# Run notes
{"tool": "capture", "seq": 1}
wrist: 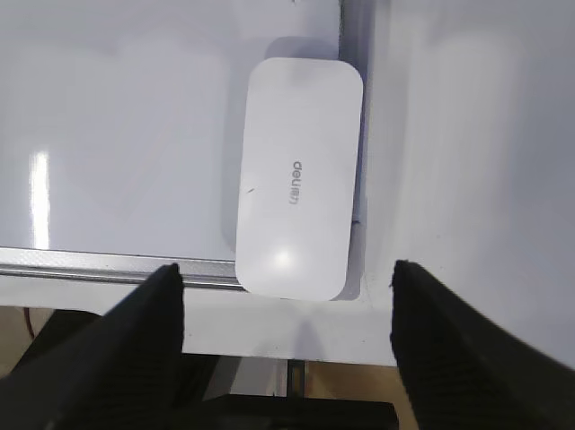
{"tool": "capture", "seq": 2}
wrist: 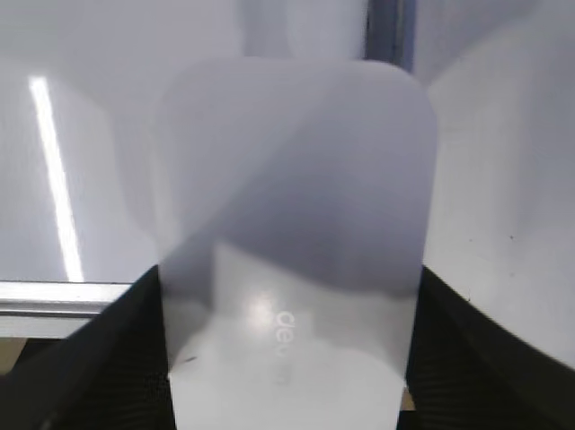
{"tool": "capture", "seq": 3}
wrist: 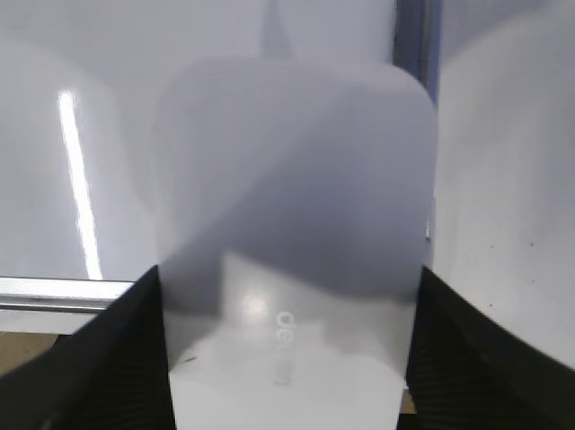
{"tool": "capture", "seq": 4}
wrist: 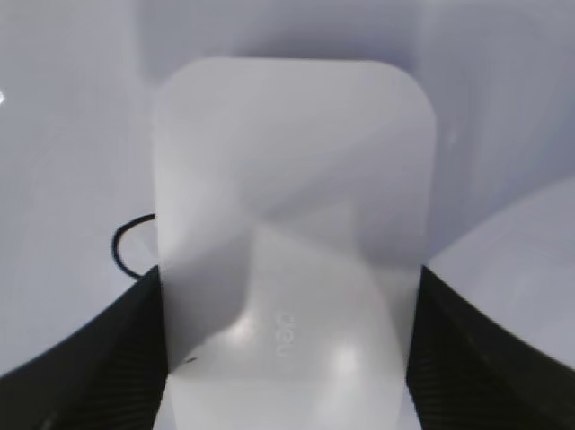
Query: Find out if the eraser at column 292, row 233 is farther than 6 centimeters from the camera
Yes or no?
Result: yes
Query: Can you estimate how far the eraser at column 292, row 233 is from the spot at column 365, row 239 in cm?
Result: approximately 1.7 centimeters
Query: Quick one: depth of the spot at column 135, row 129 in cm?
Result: approximately 12.8 centimeters
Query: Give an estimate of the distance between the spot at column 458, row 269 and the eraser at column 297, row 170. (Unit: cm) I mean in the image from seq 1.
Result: approximately 12.6 centimeters
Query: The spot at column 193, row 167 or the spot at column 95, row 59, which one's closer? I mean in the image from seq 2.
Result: the spot at column 193, row 167
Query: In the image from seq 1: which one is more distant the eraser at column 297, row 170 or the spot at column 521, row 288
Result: the spot at column 521, row 288
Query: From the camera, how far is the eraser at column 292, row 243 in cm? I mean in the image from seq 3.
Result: approximately 10.2 centimeters
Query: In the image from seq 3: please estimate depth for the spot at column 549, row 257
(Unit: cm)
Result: approximately 21.3 centimeters
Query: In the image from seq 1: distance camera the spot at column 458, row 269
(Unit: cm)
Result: approximately 27.7 centimeters
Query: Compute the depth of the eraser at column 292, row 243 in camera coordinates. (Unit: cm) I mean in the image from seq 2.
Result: approximately 10.2 centimeters
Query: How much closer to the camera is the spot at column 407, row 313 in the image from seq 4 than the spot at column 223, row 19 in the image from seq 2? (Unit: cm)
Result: 7.3 centimeters
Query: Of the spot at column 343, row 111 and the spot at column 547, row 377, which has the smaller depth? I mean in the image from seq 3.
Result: the spot at column 547, row 377
